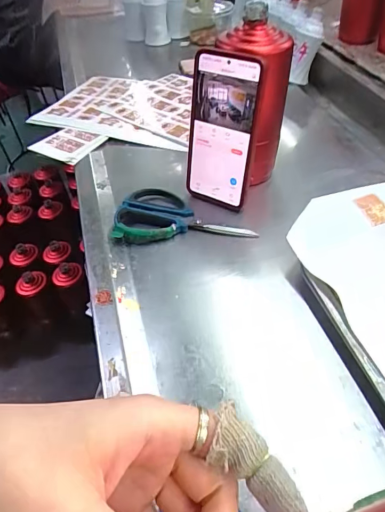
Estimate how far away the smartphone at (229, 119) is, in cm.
45.2
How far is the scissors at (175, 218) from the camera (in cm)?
47.3
